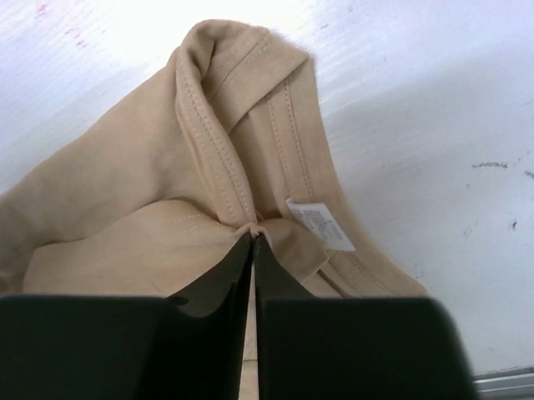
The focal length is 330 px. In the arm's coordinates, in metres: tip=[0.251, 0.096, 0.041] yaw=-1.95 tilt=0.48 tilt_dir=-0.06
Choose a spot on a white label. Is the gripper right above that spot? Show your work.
White label: pixel (317, 223)
Going straight down, the gripper lands at: (259, 225)
Error right in the picture ≈ 0.028 m
Error up in the picture ≈ 0.003 m
Picture right, in the arm's axes = (cos(yaw), sin(yaw)) = (cos(-1.95), sin(-1.95)) = (-0.370, -0.929)
Picture up, in the arm's axes = (-sin(yaw), cos(yaw)) = (0.929, -0.370)
Move = error right · picture right + error up · picture up = 0.028 · (-0.370, -0.929) + 0.003 · (0.929, -0.370) = (-0.008, -0.027) m
New position = tip + move = (0.251, 0.096) + (-0.008, -0.027) = (0.243, 0.069) m
Length of the move = √((-0.008)² + (-0.027)²) = 0.028 m
Lined up (within 0.02 m)? 0.028 ≥ 0.02, so no
